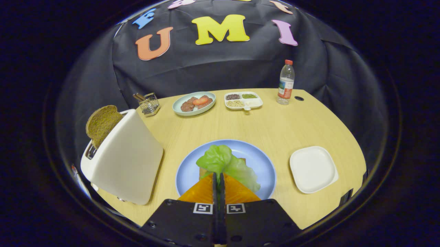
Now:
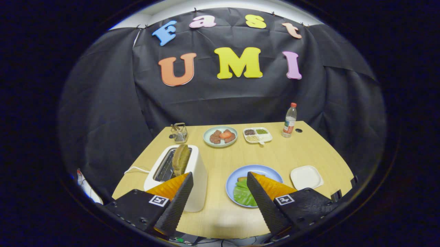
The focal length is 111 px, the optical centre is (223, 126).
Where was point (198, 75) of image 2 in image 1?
[174, 45]
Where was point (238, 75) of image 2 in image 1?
[219, 39]
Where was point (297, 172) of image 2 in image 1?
[301, 156]
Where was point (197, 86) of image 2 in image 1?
[174, 56]
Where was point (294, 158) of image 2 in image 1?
[294, 132]
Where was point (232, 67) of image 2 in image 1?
[212, 32]
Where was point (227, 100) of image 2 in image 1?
[209, 66]
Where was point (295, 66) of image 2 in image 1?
[289, 33]
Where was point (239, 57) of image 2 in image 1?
[220, 23]
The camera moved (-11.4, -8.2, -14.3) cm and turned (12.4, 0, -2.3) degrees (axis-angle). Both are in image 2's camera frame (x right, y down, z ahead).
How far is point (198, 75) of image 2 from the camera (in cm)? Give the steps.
Same point in image 1: (174, 45)
Lens distortion: too large to triangulate
Depth by eye: about 75.6 cm
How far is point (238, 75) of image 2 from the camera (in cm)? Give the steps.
Same point in image 1: (219, 39)
Lens distortion: too large to triangulate
Depth by eye: about 77.1 cm
